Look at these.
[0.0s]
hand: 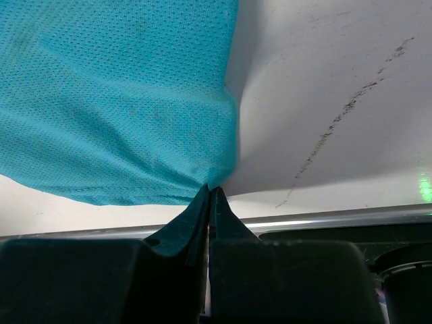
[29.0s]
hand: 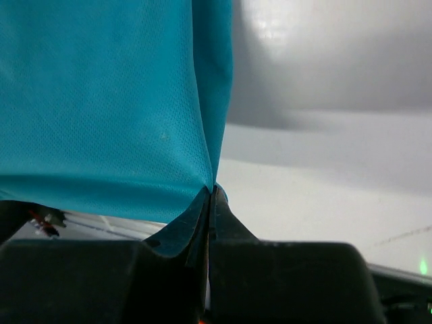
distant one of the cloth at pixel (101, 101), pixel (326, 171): Pixel (326, 171).
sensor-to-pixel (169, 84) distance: 0.14 meters.
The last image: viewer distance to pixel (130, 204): 0.17 meters.
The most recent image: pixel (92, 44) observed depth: 0.16 meters.
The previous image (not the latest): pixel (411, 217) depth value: 0.13 meters.
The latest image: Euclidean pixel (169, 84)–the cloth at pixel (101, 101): 0.05 meters.
